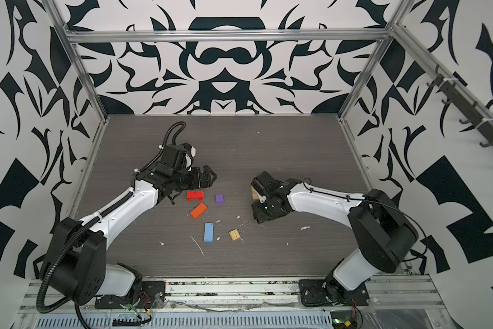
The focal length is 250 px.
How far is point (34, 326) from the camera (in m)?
0.706
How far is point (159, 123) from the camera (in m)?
1.238
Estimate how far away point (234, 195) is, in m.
0.967
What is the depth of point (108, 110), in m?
1.263
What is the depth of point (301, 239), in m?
0.864
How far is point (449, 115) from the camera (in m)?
0.725
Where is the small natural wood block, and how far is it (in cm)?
(235, 235), 85.9 cm
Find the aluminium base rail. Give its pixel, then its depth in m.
(410, 295), 0.760 m
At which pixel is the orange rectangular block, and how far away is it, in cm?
(201, 208), 92.4 cm
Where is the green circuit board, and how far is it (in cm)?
(343, 324), 71.3 cm
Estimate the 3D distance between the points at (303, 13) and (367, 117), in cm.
52.3
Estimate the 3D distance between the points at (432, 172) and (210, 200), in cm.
72.5
